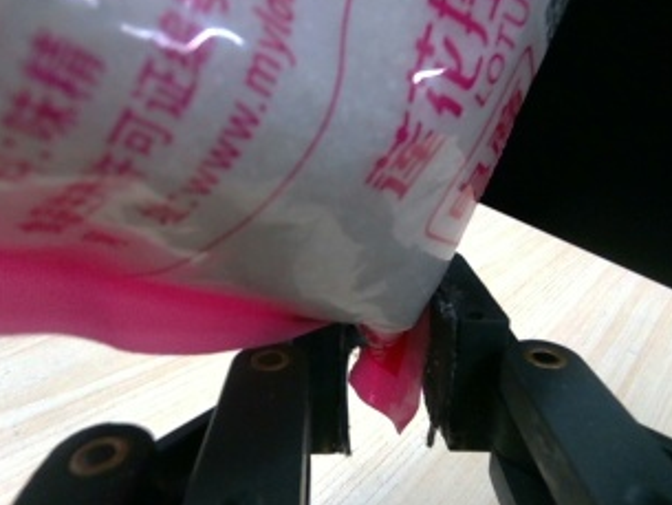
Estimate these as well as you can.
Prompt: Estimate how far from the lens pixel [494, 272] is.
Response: 265 millimeters

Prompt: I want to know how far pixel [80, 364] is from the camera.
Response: 170 millimeters

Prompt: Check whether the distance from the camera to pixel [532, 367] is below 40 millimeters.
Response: nope

